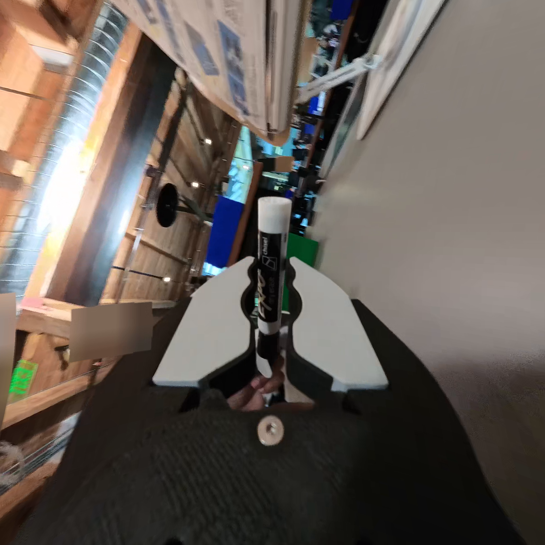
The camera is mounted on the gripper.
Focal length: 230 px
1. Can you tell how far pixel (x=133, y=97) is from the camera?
approx. 2.61 metres
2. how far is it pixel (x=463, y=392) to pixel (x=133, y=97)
approx. 3.65 metres
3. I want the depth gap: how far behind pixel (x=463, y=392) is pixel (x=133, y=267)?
approx. 4.25 metres
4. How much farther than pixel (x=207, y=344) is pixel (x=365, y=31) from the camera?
approx. 1.28 metres
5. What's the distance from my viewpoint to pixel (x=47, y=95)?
approx. 2.21 metres
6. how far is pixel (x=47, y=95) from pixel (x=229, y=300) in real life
approx. 3.48 metres
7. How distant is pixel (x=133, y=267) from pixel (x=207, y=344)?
approx. 5.02 metres
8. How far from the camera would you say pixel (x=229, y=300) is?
approx. 0.09 metres
